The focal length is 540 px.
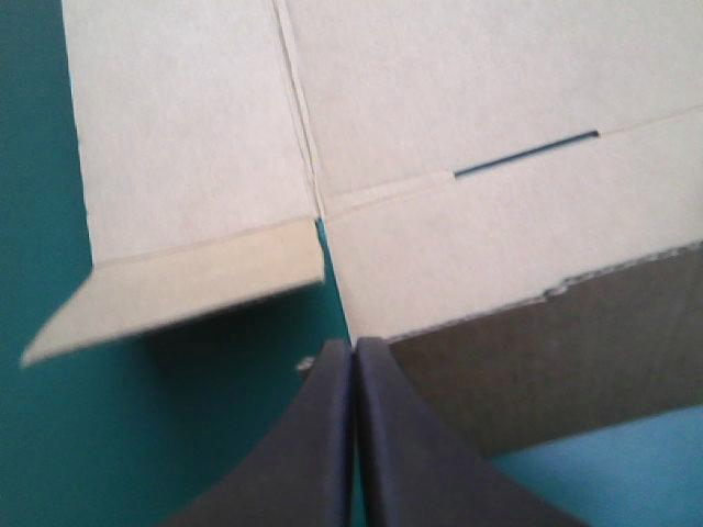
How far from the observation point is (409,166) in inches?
9.77

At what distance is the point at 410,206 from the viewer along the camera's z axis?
9.52 inches

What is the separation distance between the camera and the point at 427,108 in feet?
0.83

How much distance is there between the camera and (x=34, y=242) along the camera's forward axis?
0.26m

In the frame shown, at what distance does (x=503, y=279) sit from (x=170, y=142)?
0.537ft

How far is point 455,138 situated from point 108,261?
6.57 inches

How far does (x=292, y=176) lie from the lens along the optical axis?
10.01 inches

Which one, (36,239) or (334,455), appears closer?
(334,455)

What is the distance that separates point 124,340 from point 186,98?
0.12m

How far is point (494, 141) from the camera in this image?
244 millimetres

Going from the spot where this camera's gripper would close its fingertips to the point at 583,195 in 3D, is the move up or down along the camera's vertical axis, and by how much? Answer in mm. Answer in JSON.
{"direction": "up", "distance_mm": 48}

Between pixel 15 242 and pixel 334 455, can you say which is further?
pixel 15 242

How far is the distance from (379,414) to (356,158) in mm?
180

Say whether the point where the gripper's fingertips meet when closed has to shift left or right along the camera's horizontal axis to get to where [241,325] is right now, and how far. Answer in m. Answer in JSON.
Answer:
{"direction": "left", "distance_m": 0.046}

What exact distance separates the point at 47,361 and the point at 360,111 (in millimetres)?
178

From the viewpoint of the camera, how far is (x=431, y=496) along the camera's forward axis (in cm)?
6.3

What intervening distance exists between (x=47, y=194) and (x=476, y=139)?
0.665 feet

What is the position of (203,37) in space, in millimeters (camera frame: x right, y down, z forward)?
(-70, -98, 269)

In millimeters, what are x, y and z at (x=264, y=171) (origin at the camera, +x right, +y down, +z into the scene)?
(-39, -31, 257)

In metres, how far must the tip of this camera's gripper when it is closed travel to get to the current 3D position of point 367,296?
0.11

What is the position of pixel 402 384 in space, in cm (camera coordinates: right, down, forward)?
(1.0, 2.6, 9.4)

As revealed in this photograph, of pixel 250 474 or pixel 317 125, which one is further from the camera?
pixel 317 125

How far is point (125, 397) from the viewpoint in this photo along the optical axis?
22.6cm

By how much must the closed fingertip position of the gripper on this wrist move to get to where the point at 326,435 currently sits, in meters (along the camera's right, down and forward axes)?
(-0.005, -0.003, -0.041)

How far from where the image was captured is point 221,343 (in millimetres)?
225
